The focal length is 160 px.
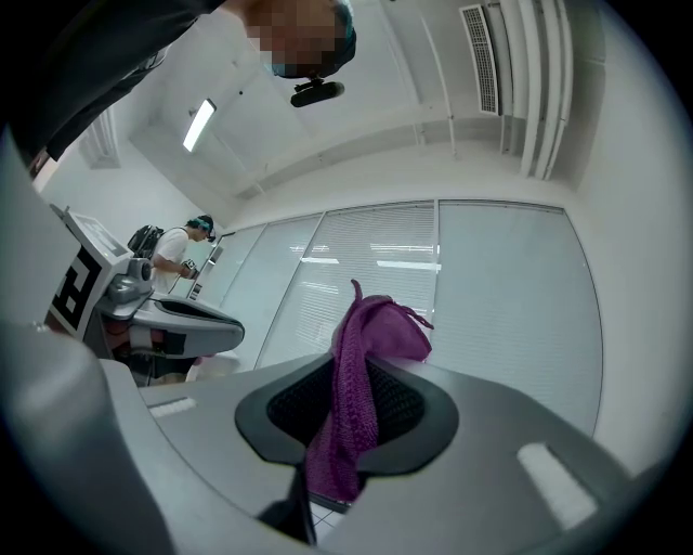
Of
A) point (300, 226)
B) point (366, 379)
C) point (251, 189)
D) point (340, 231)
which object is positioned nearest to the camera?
point (366, 379)

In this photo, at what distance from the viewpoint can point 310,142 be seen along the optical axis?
1961 millimetres

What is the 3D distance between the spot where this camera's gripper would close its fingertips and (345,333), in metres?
0.014

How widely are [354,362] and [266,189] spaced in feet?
12.928

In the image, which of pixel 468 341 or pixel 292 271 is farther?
pixel 292 271

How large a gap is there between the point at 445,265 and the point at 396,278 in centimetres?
30.8

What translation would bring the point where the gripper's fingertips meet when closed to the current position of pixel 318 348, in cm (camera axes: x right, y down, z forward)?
(-17.2, 41.6, 87.1)

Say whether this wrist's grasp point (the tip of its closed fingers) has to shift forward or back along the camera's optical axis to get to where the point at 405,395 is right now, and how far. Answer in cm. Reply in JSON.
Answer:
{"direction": "back", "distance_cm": 4.1}

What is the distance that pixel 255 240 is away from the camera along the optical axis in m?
2.223

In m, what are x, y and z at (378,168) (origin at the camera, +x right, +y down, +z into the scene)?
(0.363, -1.233, 1.692)

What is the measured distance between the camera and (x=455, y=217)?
1.010 m

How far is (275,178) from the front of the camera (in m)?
2.752

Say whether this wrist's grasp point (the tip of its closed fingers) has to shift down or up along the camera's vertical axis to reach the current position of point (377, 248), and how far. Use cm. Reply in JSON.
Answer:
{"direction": "up", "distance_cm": 24.1}

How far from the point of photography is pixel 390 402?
0.241ft

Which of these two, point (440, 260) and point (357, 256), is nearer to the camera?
point (440, 260)

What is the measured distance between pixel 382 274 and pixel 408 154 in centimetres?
159.0

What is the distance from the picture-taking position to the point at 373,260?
1.138 metres

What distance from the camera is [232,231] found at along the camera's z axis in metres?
3.036

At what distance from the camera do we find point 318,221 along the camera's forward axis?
1.658 metres

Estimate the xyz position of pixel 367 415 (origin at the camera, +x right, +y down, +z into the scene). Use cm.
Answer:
(1.1, 7.9, 7.4)

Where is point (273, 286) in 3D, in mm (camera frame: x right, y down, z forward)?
(-697, 115, 1467)

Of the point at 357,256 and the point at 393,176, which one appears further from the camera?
the point at 393,176

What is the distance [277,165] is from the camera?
96.16 inches

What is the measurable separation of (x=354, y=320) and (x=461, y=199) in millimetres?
1420

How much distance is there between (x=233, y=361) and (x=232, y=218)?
3.712 metres

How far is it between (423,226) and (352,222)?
0.622 m

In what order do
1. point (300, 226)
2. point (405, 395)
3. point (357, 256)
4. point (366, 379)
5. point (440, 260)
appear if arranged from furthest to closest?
point (300, 226), point (357, 256), point (440, 260), point (366, 379), point (405, 395)
